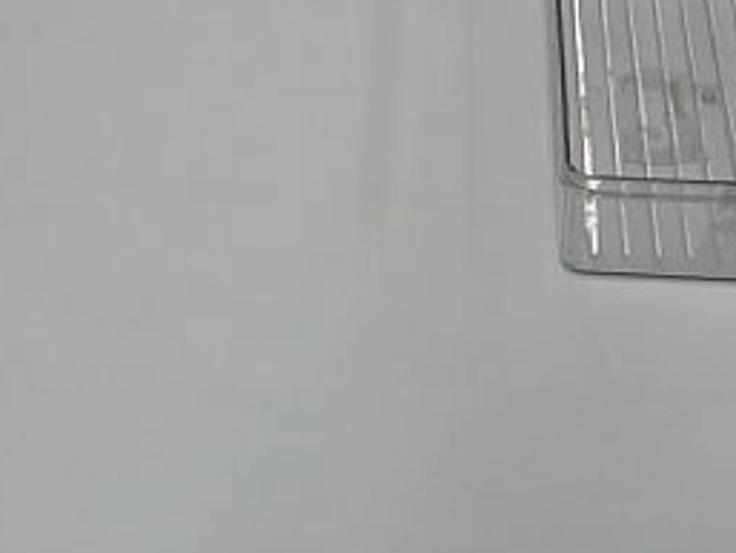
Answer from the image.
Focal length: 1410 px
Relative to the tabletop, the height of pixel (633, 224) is 0.020 m.
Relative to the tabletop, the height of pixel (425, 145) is 0.000 m.
